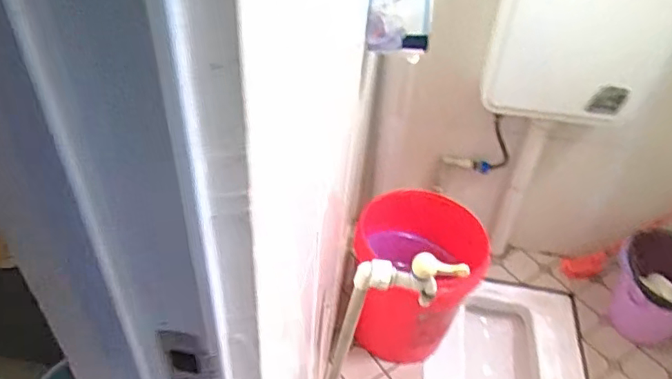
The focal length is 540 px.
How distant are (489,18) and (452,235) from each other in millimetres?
485

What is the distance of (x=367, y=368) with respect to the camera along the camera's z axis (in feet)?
4.498

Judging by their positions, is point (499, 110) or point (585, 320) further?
point (585, 320)

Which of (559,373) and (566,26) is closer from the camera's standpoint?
(566,26)

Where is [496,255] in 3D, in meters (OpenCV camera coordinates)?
(0.481, 0.198, 1.648)

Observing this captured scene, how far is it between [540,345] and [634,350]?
235mm

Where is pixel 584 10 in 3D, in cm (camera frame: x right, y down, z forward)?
(47.5, -34.3, 107.0)

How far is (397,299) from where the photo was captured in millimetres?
1209

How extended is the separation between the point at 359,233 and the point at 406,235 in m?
0.110

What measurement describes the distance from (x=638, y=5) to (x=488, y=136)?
45.6cm

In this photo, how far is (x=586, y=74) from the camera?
1168 mm

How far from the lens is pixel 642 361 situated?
4.743 ft

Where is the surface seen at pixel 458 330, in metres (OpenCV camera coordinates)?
(0.348, 0.402, 1.553)

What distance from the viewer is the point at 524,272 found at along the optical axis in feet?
5.307

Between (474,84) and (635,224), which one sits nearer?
(474,84)

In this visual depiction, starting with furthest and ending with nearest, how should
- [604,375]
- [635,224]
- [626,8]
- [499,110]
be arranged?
[635,224], [604,375], [499,110], [626,8]

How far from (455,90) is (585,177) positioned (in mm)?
441

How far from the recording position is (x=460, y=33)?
125.4 cm

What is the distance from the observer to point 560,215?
156.7 centimetres

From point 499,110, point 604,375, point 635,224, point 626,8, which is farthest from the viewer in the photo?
point 635,224

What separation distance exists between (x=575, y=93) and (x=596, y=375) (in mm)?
740

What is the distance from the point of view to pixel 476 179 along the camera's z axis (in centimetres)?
151.4

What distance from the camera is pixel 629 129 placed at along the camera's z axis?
1.361m
